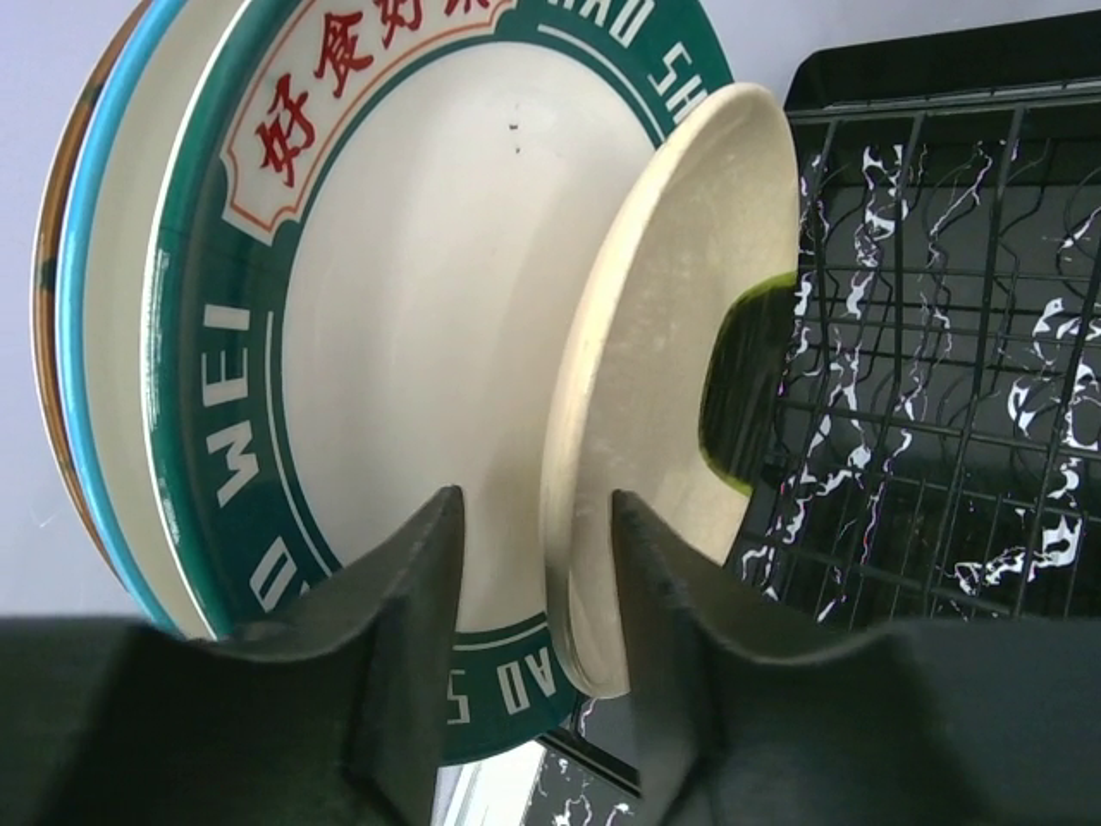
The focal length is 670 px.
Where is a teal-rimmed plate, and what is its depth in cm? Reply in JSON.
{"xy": [399, 181], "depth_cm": 13.5}
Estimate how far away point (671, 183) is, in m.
0.149
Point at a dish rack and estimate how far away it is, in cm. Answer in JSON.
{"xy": [931, 480], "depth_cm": 38.1}
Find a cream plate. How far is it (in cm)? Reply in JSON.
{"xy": [697, 257], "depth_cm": 18.2}
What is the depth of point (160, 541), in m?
0.109
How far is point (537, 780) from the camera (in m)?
0.450
